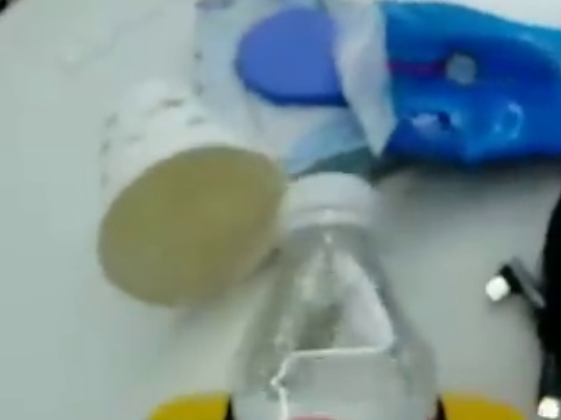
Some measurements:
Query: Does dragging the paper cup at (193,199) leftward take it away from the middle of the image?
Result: yes
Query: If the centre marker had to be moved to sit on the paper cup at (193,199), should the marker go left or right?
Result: left
